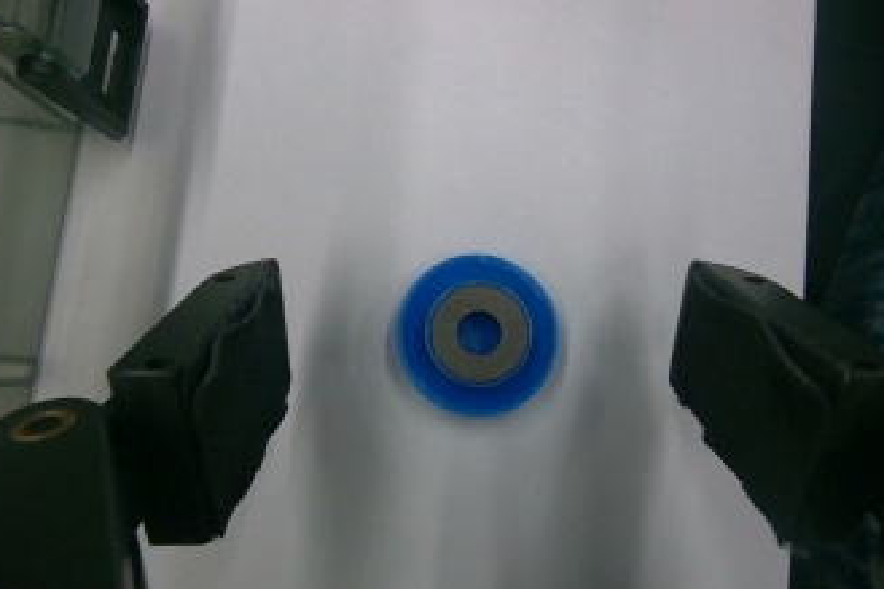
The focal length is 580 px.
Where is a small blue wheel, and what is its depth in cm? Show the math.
Location: (476, 324)
Endpoints: (396, 336), (557, 336)
Apparent size = 557 - 396 = 161 px
Actual size ≈ 2.9 cm
Distance = focal length · actual size / apparent size = 580 · 2.9 / 161 = 10.4 cm
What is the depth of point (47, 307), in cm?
10.9
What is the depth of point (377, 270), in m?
0.11
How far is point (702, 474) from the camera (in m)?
0.11
